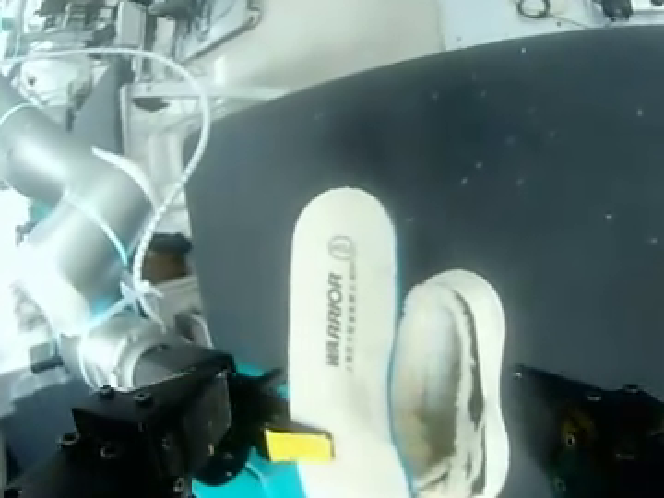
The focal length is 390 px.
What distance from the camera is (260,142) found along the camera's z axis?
0.48 metres

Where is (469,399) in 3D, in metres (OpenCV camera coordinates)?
(0.099, 0.112, 0.259)

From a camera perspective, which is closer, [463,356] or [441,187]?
[463,356]

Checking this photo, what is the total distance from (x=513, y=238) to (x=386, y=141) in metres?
0.15

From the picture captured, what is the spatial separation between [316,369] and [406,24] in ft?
3.85

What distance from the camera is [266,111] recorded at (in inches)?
18.31

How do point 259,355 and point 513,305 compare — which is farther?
point 259,355

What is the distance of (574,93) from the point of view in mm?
220

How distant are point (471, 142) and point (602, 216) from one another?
0.12 m

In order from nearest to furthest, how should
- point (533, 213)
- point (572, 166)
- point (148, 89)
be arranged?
point (572, 166), point (533, 213), point (148, 89)

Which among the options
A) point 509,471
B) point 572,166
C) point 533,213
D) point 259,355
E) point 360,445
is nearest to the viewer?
point 360,445

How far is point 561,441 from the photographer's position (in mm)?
68

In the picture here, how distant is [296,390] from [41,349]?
2.02 meters

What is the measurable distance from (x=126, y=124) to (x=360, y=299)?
1.17 metres

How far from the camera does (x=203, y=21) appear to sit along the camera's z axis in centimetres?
177.0

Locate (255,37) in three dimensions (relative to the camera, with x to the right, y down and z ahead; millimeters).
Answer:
(-379, -986, 1622)

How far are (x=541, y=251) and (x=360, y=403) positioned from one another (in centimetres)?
17.7

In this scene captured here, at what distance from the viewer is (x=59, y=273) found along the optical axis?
0.950ft

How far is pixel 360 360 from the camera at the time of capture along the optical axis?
0.636 feet

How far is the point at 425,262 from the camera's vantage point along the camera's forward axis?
344 millimetres

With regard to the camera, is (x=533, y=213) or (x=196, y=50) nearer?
(x=533, y=213)

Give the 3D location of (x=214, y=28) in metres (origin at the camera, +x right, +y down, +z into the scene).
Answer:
(-0.625, -1.118, 1.710)

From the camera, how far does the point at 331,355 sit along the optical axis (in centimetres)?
20.6
